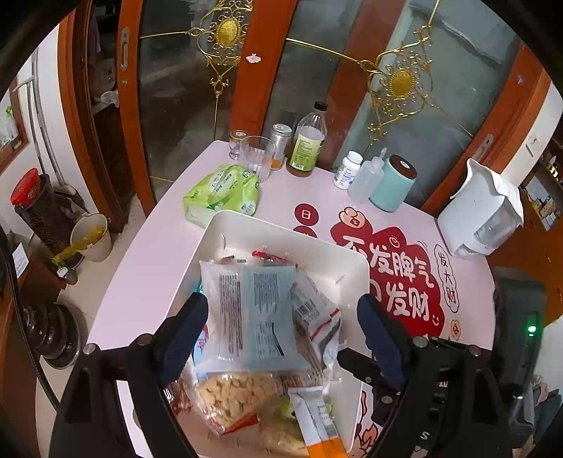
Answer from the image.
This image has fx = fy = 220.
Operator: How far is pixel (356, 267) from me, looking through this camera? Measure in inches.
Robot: Approximately 13 in.
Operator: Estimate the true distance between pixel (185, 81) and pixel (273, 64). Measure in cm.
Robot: Roughly 28 cm.
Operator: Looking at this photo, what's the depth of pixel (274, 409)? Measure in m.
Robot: Roughly 0.23 m from the viewpoint.
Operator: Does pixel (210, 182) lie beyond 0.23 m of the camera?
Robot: Yes
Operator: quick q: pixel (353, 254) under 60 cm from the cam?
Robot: Yes
